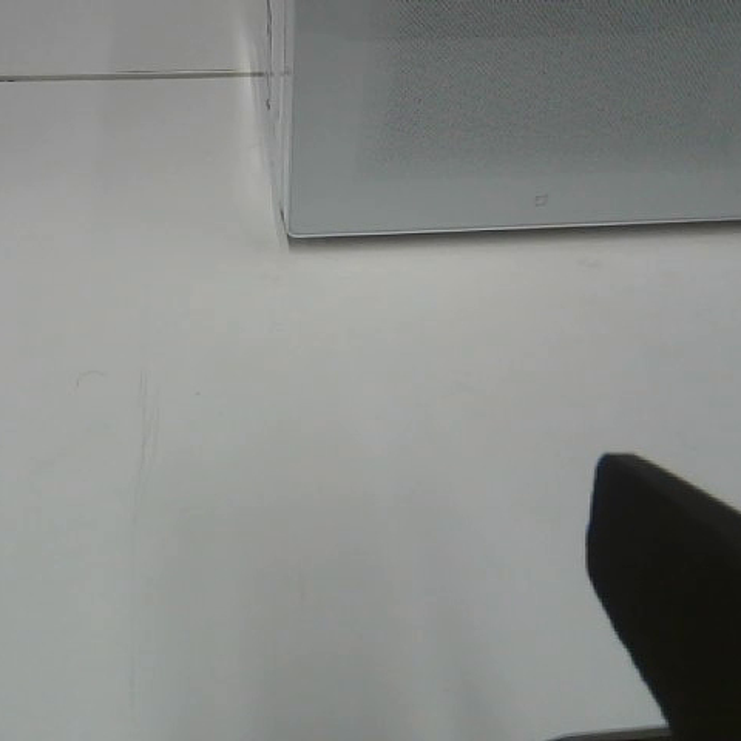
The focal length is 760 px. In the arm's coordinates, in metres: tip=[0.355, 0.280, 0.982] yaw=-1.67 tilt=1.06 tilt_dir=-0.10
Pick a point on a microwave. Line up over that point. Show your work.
Microwave: at (423, 115)
Going straight down, the gripper lands: below the image
Offset right in the image ≈ 0.088 m
Offset up in the image ≈ 0.355 m
Image right, in the arm's axes = (cos(yaw), sin(yaw)) = (cos(-1.67), sin(-1.67)) = (-0.099, -0.995)
Image up, in the arm's axes = (-sin(yaw), cos(yaw)) = (0.995, -0.099)
Move = offset right × image right + offset up × image up = 0.088 × (-0.099, -0.995) + 0.355 × (0.995, -0.099) = (0.345, -0.123) m
Target = tip + move = (0.355, 0.280) + (0.345, -0.123) = (0.700, 0.157) m
Distance to move = √(0.345² + (-0.123)²) = 0.366 m
Already lined up (within 0.02 m)? 0.366 ≥ 0.02, so no
